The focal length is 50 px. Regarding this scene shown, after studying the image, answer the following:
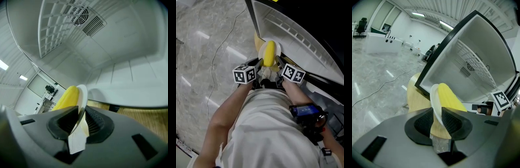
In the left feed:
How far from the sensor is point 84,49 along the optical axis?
0.777 ft

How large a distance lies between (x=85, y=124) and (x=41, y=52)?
341 millimetres

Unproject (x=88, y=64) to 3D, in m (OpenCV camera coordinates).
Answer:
(0.032, -0.131, 0.312)

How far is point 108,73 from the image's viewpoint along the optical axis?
0.620 ft

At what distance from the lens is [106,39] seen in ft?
0.500

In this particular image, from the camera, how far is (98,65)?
275 mm

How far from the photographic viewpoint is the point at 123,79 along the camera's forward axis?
0.124 metres

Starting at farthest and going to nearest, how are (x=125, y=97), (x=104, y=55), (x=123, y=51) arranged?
(x=104, y=55), (x=123, y=51), (x=125, y=97)

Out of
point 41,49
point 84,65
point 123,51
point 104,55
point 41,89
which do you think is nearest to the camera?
point 41,49

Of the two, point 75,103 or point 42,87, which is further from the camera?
point 42,87

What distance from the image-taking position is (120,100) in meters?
0.103

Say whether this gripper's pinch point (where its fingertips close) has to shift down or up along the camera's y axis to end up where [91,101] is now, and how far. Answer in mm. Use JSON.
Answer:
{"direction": "down", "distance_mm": 35}

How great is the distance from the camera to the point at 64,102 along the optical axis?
0.388 ft

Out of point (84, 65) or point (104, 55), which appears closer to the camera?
point (104, 55)

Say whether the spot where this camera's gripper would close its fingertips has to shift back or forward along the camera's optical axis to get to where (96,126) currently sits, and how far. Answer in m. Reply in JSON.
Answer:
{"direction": "back", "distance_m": 0.040}

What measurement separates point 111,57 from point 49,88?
17.658 ft

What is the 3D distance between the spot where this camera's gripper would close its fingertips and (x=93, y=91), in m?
0.098

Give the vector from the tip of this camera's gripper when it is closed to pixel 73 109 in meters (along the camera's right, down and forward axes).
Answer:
(-0.011, -0.002, -0.017)

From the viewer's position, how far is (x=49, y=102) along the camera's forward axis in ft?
7.004

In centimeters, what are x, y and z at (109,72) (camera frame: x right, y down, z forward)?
(10.4, -4.9, 18.7)

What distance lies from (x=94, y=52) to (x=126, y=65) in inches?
6.36

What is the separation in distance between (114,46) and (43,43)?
0.891ft

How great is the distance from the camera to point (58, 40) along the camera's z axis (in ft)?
0.565

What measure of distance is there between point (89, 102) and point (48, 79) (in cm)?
557.5

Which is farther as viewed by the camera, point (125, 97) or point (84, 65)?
point (84, 65)

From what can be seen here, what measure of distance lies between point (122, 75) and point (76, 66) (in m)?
0.231

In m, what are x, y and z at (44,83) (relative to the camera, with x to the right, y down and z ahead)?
(-3.927, -0.039, 4.171)
